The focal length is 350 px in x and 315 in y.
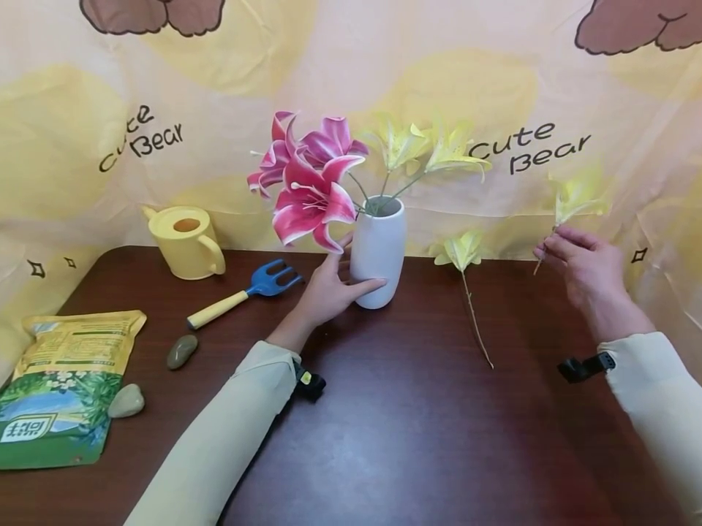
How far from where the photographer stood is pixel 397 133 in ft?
1.558

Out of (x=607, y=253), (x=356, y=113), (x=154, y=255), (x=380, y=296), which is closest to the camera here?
(x=607, y=253)

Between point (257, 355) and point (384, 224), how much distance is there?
0.822ft

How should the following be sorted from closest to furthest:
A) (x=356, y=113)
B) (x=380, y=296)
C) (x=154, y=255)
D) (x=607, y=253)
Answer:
(x=607, y=253), (x=356, y=113), (x=380, y=296), (x=154, y=255)

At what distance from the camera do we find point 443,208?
628 mm

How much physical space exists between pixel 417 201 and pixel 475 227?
0.133 meters

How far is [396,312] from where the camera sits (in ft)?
2.078

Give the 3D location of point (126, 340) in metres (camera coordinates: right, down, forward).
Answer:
(-0.345, 0.133, 0.549)

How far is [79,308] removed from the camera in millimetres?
591

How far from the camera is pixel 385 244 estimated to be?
491 millimetres

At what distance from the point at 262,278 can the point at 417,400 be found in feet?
1.151

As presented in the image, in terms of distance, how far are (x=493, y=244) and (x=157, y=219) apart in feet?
2.061

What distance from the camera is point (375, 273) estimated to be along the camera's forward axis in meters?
0.531

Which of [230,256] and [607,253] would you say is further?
[230,256]

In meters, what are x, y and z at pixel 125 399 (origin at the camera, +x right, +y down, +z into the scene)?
(-0.301, 0.203, 0.476)

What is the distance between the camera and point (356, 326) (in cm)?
60.1

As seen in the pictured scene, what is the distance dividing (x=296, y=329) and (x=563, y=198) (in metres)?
0.442

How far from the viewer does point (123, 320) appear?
0.572m

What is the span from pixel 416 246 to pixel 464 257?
0.320 feet

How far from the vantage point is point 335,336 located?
0.582 m

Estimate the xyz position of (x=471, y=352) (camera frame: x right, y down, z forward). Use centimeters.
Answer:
(20.1, 16.5, 56.6)

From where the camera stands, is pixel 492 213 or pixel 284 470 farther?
pixel 492 213

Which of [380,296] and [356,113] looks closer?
[356,113]
